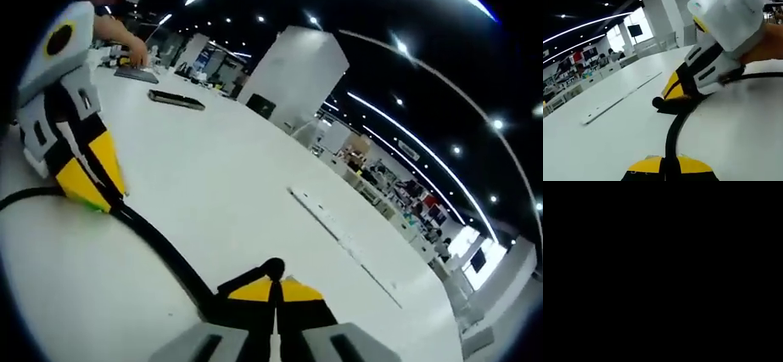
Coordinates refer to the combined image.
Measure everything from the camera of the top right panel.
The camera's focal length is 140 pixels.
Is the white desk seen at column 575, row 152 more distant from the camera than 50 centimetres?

no

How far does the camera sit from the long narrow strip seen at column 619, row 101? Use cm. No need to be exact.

36 centimetres

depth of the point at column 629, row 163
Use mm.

144 millimetres

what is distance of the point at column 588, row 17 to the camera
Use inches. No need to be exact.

159 inches

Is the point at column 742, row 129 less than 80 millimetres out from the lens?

no

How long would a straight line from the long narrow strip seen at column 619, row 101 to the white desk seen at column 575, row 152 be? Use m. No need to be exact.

0.19 metres

